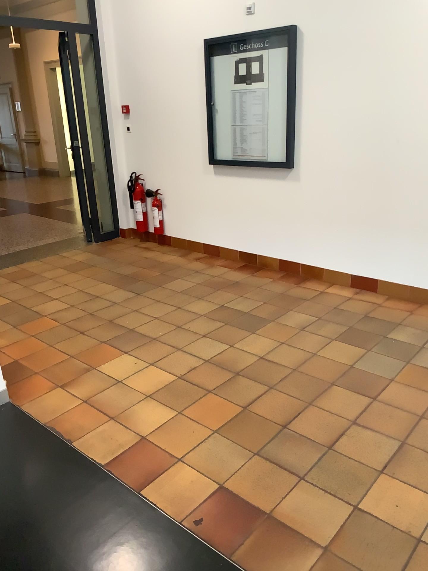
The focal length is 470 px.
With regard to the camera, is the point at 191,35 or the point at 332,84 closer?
the point at 332,84

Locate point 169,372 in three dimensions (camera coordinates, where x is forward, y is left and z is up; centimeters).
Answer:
(289, 27, -57)

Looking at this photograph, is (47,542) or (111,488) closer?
(47,542)

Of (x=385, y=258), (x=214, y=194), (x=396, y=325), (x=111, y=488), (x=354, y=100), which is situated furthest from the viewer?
(x=214, y=194)

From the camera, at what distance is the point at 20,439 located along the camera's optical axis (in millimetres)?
2336

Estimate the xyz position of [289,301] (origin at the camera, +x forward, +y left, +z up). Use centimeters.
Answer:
(389, -63, -18)

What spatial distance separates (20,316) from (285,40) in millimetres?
3106

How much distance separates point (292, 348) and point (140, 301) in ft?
4.66

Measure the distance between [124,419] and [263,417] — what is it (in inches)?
28.2

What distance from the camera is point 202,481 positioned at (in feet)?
6.70

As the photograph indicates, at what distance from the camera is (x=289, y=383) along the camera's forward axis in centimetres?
274

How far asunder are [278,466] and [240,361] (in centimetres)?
95

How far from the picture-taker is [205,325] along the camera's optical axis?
3490 mm

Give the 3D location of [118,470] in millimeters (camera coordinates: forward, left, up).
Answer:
(2119, 424, -855)

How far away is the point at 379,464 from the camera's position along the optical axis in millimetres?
2102

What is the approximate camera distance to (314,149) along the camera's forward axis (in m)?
4.03

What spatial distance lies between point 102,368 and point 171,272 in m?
1.81

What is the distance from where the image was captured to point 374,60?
138 inches

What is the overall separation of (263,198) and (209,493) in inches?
122

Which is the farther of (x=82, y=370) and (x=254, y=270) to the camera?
(x=254, y=270)

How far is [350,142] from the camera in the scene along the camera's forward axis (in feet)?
12.5

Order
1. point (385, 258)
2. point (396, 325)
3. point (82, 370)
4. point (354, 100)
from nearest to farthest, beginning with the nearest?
1. point (82, 370)
2. point (396, 325)
3. point (354, 100)
4. point (385, 258)

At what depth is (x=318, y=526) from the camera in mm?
1807
